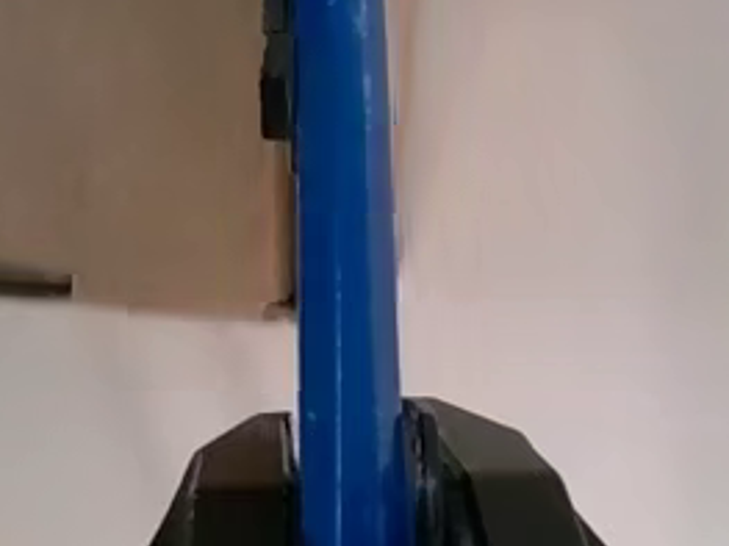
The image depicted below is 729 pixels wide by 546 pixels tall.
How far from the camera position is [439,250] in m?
0.195

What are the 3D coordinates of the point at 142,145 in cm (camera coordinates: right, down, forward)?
(-2.6, -1.5, 13.0)

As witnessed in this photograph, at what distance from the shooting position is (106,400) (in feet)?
0.708

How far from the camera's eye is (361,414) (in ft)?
0.247

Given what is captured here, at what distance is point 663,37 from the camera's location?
0.182 m

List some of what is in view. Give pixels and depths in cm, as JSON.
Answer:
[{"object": "blue cutter", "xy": [345, 95], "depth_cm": 8.1}]

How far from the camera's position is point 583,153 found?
187 millimetres

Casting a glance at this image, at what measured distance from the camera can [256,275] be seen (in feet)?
0.412

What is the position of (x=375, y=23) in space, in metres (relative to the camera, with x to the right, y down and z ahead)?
(0.001, -0.018, 0.083)

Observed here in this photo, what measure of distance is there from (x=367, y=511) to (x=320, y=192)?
2.3cm

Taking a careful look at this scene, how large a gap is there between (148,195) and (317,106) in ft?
0.176

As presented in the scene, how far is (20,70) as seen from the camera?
13.4 cm

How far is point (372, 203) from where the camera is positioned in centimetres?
8.1

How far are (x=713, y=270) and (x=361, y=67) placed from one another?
118 millimetres
